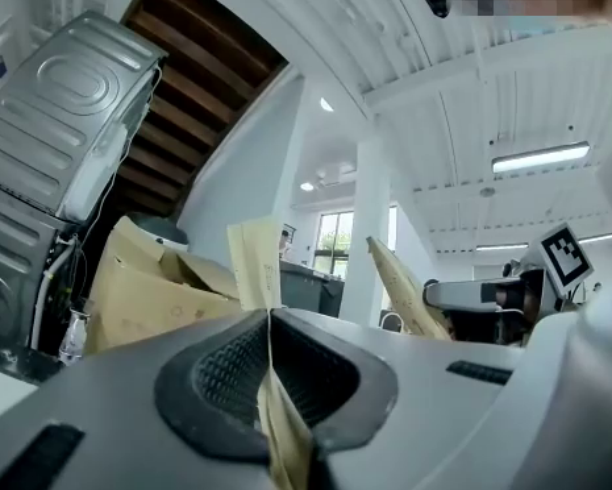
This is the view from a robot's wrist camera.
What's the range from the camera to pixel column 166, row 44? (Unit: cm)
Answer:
about 72.8 centimeters
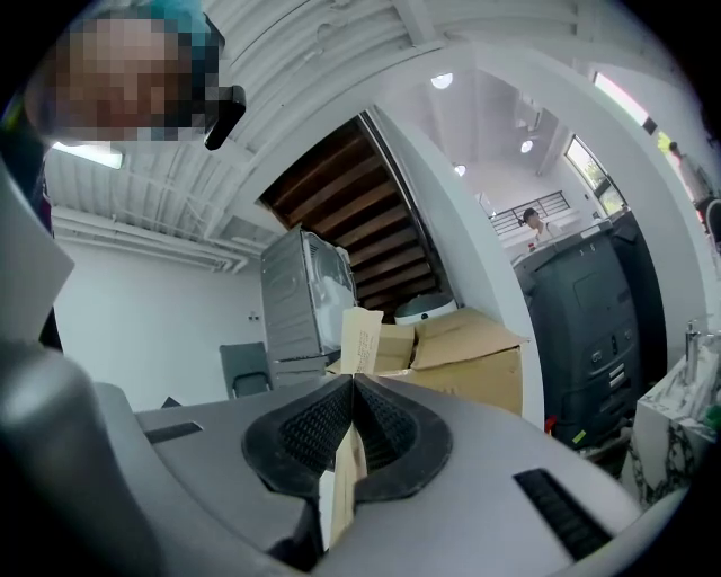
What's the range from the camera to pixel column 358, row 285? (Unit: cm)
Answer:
about 239.2 centimeters
